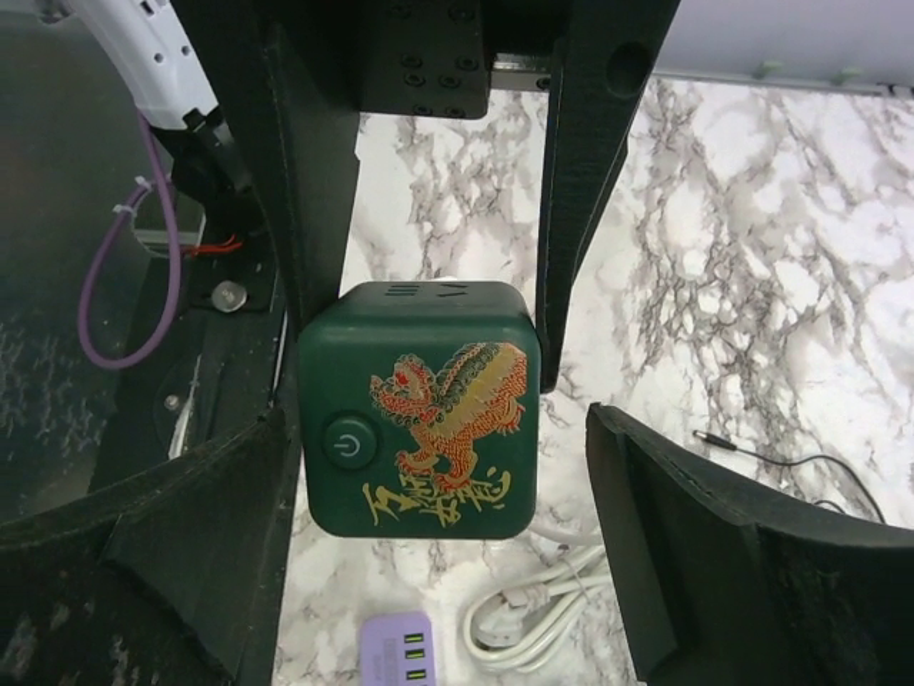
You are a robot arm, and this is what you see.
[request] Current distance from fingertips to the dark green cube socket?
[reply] It measures 28 millimetres.
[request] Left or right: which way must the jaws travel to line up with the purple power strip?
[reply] Left!
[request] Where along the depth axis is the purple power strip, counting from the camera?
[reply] Roughly 370 millimetres from the viewpoint.
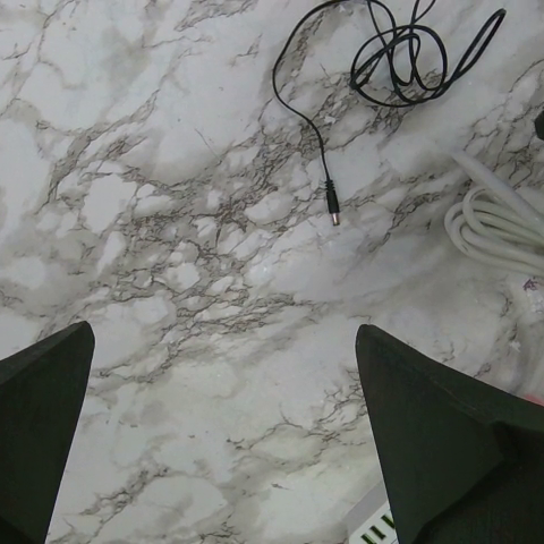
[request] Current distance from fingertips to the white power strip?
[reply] It measures 265 millimetres.
